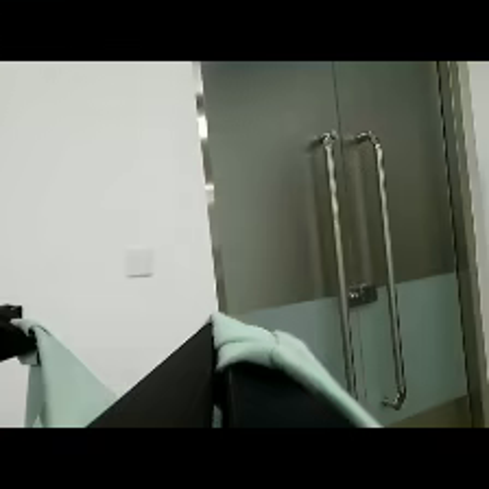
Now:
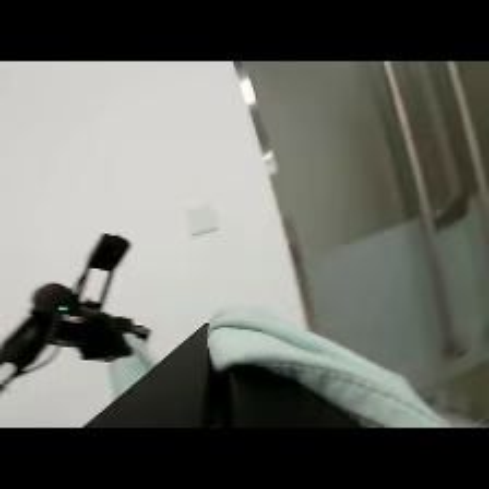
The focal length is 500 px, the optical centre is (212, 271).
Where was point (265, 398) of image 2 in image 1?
on the gripper
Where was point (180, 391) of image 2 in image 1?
on the gripper
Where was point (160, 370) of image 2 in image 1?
on the gripper
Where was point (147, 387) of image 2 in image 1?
on the gripper
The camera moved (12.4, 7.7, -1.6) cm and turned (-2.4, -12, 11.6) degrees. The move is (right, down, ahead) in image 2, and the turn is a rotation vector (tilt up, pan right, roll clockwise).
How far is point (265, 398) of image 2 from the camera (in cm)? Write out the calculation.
Match in image 1: it moves with the camera, so can't triangulate
Depth by eye: about 11.1 cm
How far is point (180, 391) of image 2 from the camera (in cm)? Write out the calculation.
Match in image 1: it moves with the camera, so can't triangulate
Depth by eye: about 11.4 cm
